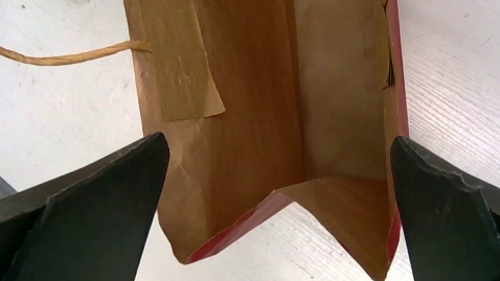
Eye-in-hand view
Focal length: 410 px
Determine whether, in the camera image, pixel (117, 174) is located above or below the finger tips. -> Below
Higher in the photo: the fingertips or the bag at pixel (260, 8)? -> The bag at pixel (260, 8)
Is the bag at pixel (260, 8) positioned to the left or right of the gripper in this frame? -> Left
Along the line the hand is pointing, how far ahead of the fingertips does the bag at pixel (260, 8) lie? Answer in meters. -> 0.207 meters
